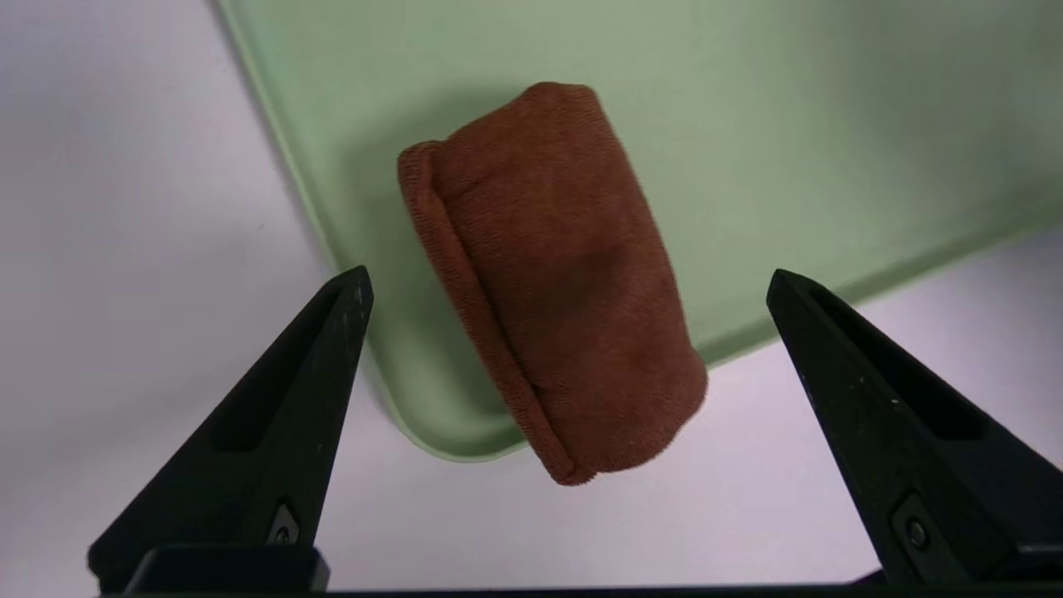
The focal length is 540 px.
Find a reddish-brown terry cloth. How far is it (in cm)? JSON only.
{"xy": [526, 202], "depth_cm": 15.9}
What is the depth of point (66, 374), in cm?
20.3
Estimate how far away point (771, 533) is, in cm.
25.9
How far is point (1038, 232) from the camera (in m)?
0.262
